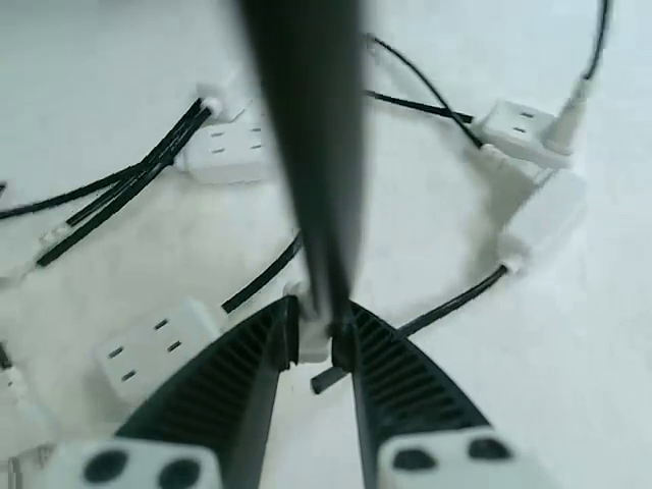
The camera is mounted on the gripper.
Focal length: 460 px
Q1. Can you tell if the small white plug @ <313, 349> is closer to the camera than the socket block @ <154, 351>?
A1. Yep

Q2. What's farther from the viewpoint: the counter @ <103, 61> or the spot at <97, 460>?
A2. The counter @ <103, 61>

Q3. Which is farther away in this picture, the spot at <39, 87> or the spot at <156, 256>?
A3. The spot at <39, 87>

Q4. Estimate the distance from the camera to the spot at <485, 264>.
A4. Approx. 23.2 cm

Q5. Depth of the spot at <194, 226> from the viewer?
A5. Approx. 25.2 cm

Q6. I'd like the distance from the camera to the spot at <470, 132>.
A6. Approx. 26.2 cm

